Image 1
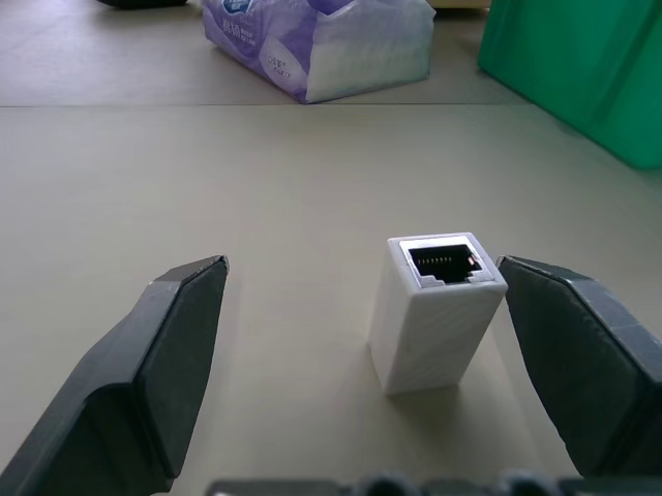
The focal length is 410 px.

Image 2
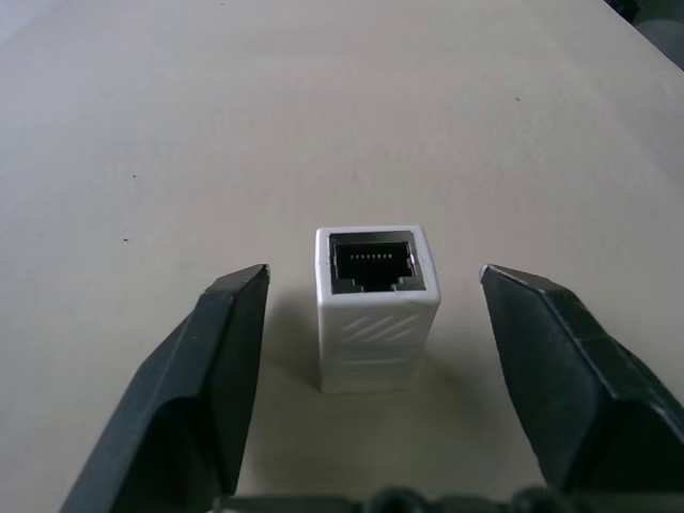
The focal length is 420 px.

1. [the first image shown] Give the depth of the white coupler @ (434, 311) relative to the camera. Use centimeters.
Close to 8.0 cm.
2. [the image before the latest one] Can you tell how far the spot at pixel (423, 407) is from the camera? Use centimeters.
It's 9.5 cm away.
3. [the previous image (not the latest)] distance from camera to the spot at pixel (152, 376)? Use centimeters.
The spot at pixel (152, 376) sits about 6.0 cm away.
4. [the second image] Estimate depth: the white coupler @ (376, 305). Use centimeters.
That's 7.7 cm.
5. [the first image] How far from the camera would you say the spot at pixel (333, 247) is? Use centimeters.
Somewhere near 13.1 cm.
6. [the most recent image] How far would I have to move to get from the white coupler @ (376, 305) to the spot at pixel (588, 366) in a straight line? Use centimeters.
3.5 cm
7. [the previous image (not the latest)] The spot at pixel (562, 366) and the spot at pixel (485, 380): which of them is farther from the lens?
The spot at pixel (485, 380) is deeper.
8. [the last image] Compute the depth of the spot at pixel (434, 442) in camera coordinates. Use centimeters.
8.6 cm.
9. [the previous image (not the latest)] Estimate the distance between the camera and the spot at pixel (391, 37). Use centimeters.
Roughly 21.9 cm.
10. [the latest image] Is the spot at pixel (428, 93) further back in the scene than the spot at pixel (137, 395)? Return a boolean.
true
